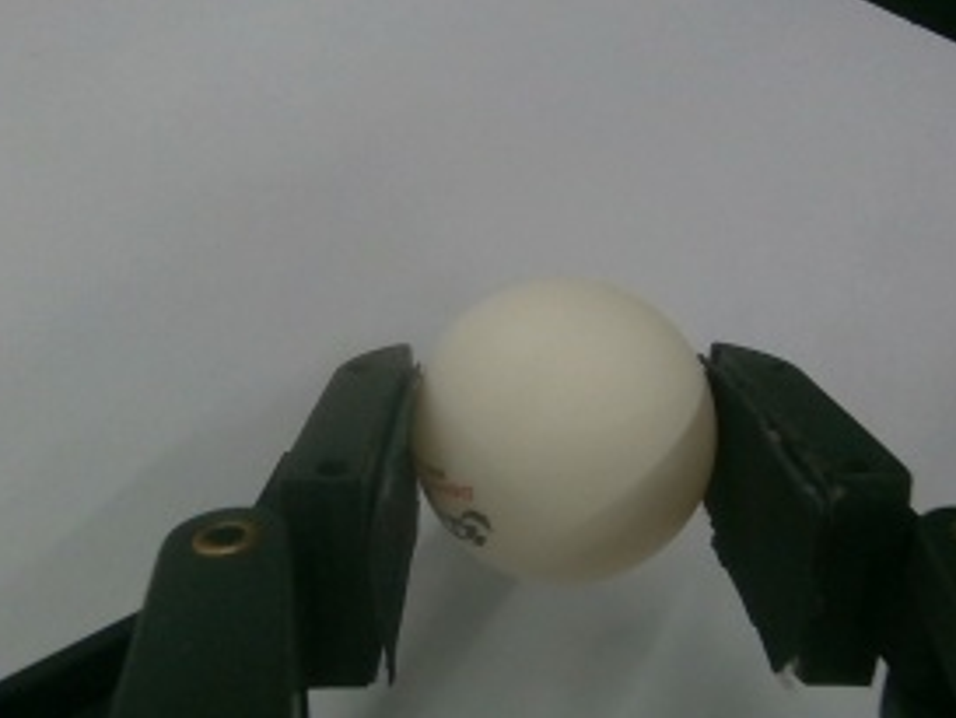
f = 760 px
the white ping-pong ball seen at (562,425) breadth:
33 millimetres
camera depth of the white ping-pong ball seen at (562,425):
72 millimetres
